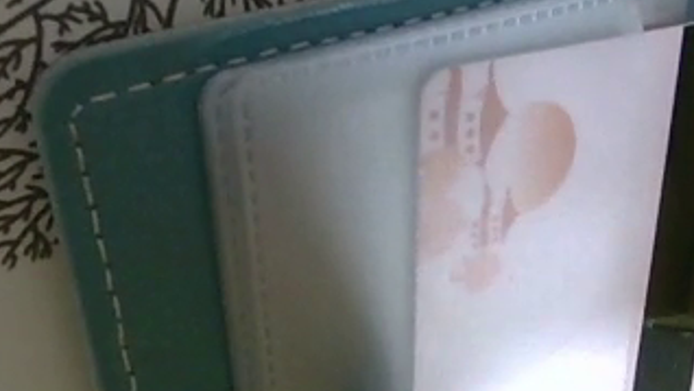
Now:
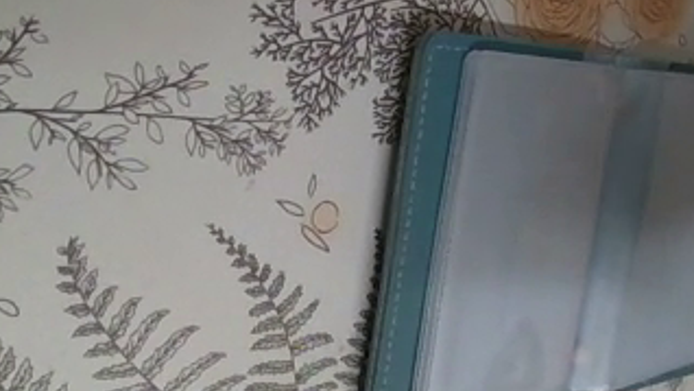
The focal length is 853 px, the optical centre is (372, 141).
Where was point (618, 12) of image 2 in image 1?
out of view
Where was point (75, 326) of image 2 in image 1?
out of view
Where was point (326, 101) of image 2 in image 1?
out of view
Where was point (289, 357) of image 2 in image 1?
out of view
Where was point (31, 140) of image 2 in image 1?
out of view
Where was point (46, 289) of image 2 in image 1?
out of view
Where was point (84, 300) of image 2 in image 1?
out of view
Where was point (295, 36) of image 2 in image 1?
out of view
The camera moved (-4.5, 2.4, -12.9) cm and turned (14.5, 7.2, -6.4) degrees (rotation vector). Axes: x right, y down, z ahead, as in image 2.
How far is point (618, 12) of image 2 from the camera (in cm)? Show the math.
Match in image 1: out of view, so can't triangulate
Depth by eye: about 23.8 cm
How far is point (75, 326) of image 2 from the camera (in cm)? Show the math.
Match in image 1: out of view, so can't triangulate
Depth by eye: about 15.8 cm
